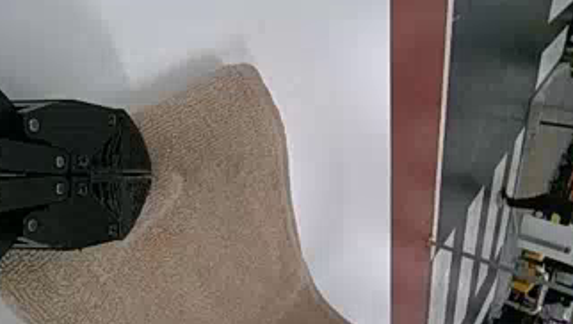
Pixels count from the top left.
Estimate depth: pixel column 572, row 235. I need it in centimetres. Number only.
616
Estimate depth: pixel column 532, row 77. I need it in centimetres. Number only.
550
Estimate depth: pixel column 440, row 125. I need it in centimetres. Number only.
296
